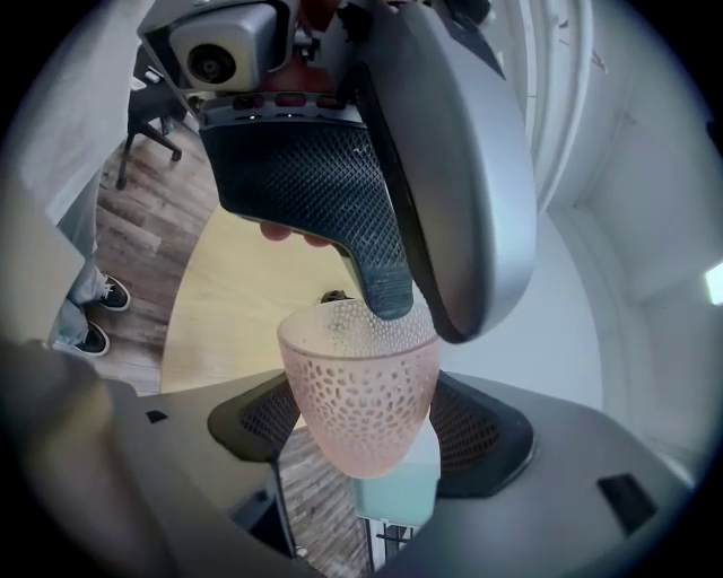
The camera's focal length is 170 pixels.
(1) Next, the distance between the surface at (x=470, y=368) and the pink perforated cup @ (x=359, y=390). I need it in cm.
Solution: 155.3 centimeters
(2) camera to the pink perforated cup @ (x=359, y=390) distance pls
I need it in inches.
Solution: 1.8 inches
